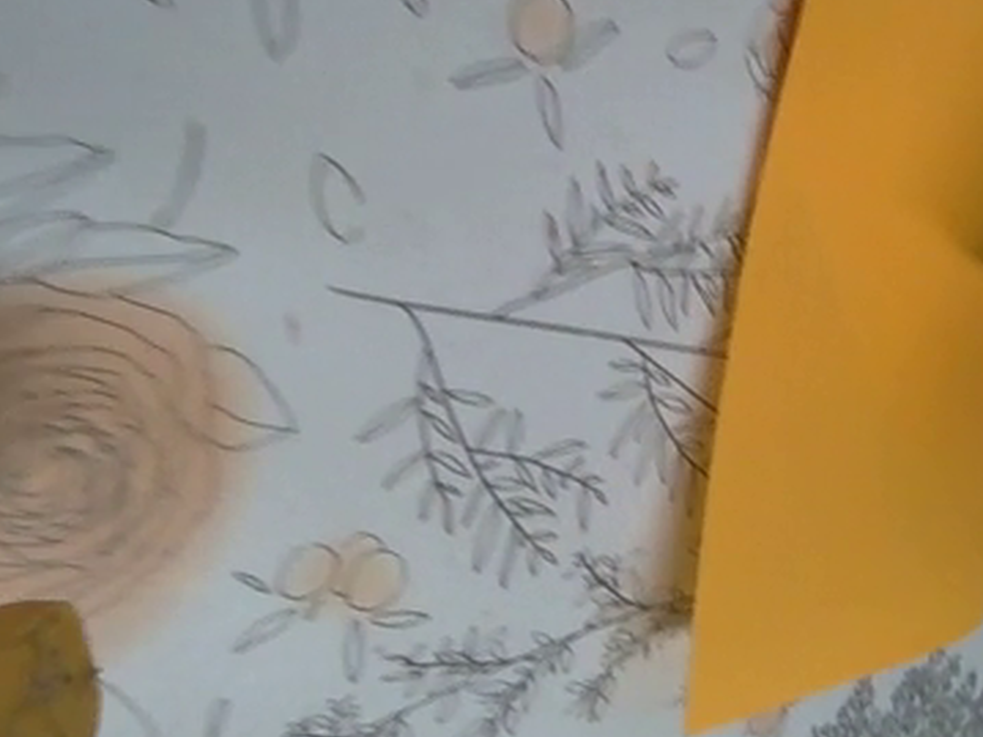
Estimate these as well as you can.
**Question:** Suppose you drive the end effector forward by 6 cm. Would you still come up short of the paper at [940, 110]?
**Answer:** Yes

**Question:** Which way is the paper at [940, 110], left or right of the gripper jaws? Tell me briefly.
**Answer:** Right for the paper at [940, 110].

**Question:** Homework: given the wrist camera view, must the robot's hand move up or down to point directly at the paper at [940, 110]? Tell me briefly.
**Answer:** The answer is up.

